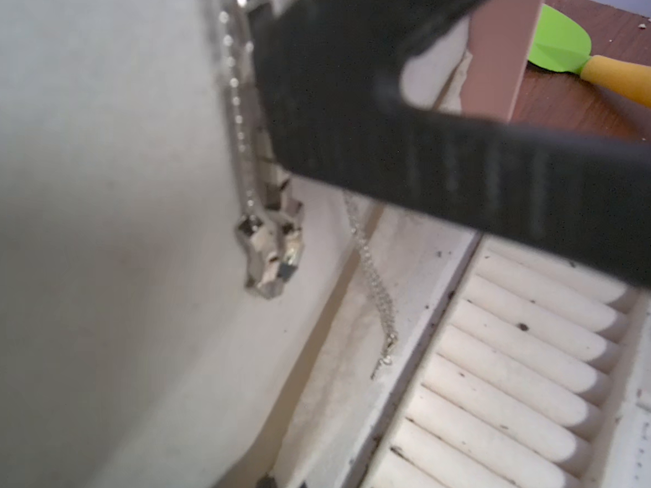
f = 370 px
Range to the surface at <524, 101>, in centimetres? about 34.7 centimetres
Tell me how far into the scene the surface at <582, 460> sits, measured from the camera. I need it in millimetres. about 175 millimetres
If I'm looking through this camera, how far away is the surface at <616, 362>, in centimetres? about 20.6 centimetres
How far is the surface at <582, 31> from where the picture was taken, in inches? about 16.2 inches
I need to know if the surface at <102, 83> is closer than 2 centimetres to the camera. no
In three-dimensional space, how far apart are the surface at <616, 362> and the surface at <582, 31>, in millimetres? about 336 millimetres
